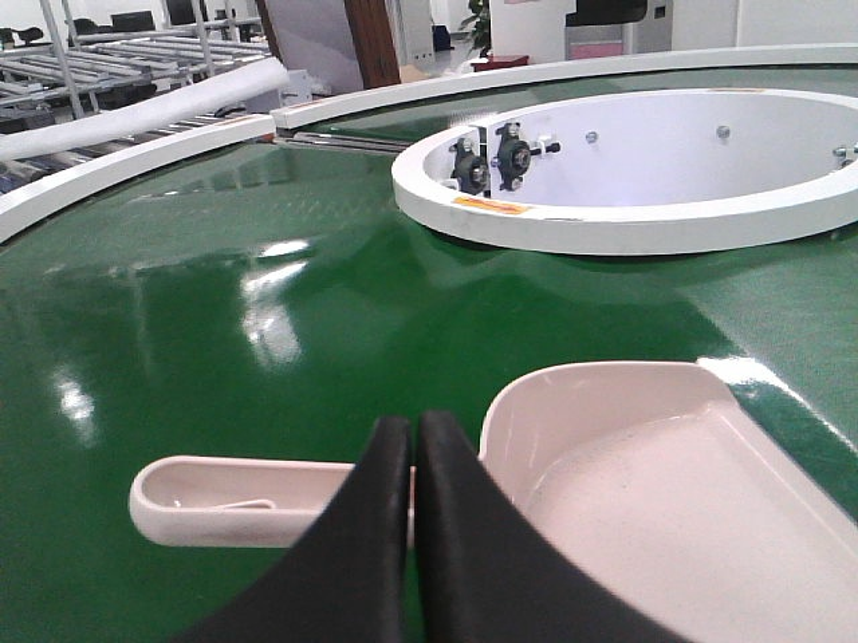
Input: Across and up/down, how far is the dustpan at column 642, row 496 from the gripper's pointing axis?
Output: right by 11.3 centimeters; down by 13.5 centimeters
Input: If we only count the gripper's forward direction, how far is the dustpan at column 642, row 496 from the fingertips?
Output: 15.9 centimeters
